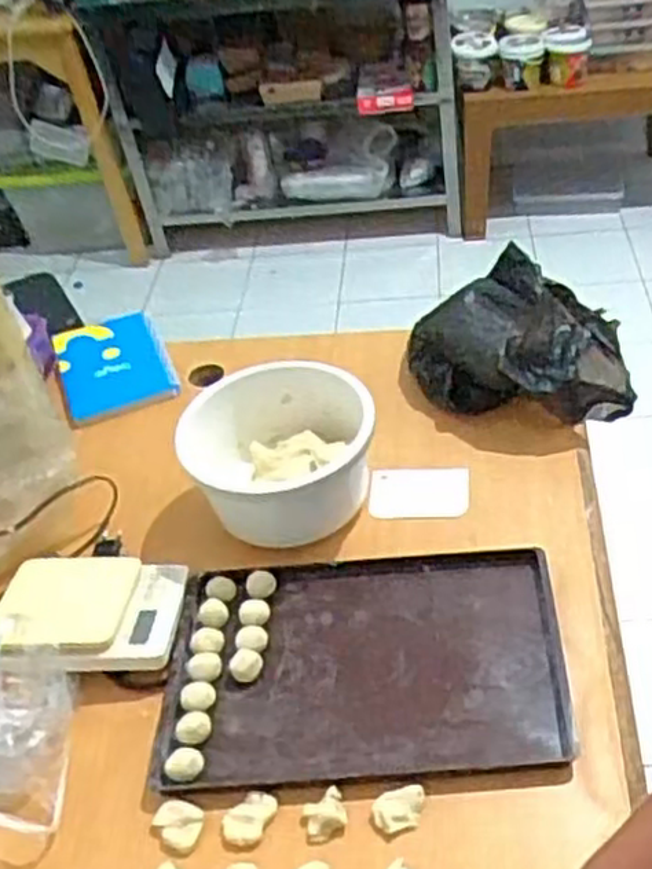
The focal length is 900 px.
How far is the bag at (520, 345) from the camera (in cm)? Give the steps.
Edges: (405, 356), (622, 356)
Real size ≈ 26.7 cm
Size in pixels = 622 − 405 = 217 px
Distance = focal length × real size ÷ size in pixels = 900 × 26.7 ÷ 217 = 110.7 cm
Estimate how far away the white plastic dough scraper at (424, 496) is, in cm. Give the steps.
Edges: (368, 495), (469, 493)
Real size ≈ 11.6 cm
Size in pixels = √((469 − 368)² + (495 − 493)²) = 101 px
Distance = focal length × real size ÷ size in pixels = 900 × 11.6 ÷ 101 = 103.4 cm
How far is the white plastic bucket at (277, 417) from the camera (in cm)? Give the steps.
Edges: (173, 435), (373, 435)
Real size ≈ 22.4 cm
Size in pixels = 373 − 173 = 200 px
Distance = focal length × real size ÷ size in pixels = 900 × 22.4 ÷ 200 = 100.8 cm
